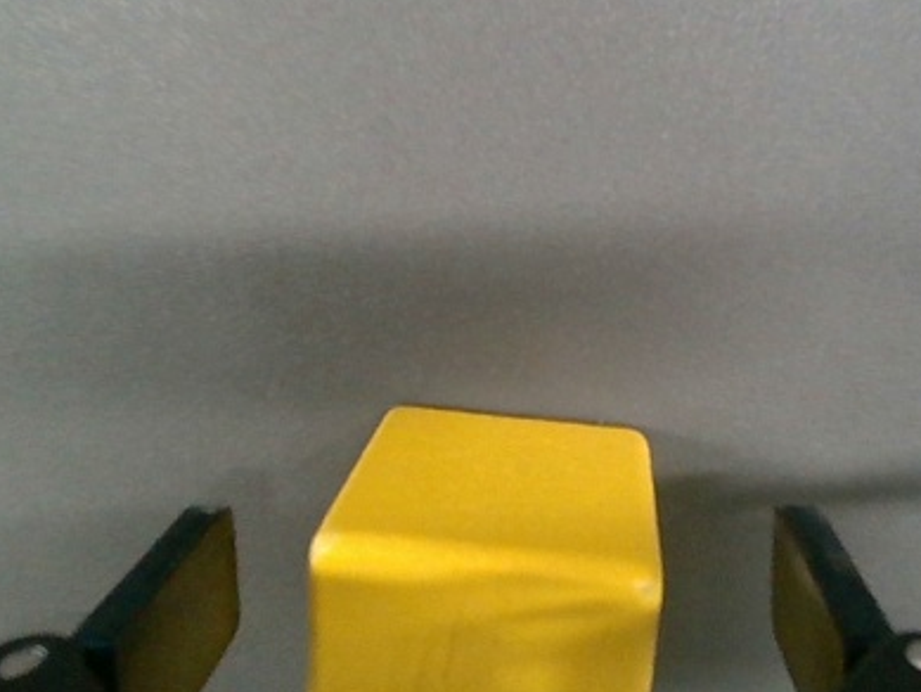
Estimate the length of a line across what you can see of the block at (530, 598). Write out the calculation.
Actual span ≈ 4.7 cm
Endpoints: (312, 591), (660, 603)
Span in the image = √((660 − 312)² + (603 − 591)²) = 348 px
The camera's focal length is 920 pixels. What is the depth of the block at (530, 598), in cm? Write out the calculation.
Depth = focal length × actual span / span in the image = 920 × 4.7 / 348 = 12.4 cm
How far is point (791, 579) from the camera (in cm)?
13.6
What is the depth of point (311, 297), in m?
0.170
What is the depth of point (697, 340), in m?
0.168
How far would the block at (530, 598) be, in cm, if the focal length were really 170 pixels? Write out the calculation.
Depth = focal length × actual span / span in the image = 170 × 4.7 / 348 = 2.3 cm
